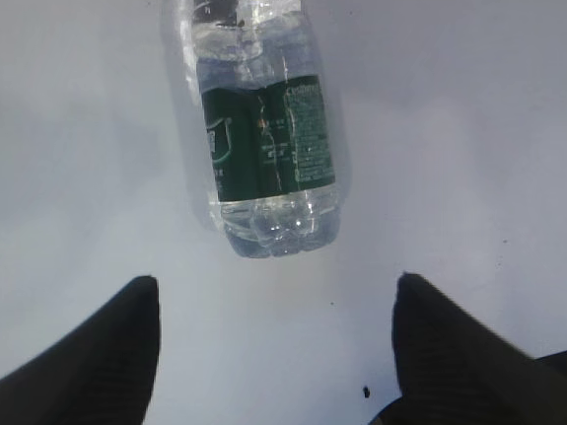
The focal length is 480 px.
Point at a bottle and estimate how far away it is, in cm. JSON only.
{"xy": [251, 35], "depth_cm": 21.8}
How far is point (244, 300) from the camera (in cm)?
28.3
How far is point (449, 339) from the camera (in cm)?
8.7
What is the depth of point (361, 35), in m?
0.275
